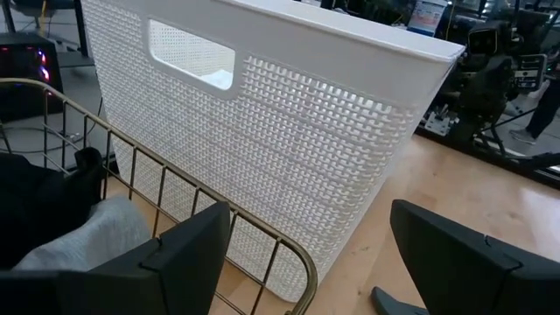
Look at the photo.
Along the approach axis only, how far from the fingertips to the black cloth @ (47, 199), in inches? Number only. 3.3
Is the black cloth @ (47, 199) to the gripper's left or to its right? left
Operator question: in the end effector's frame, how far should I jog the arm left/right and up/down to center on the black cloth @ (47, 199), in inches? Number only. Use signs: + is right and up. (-7.1, -1.6)
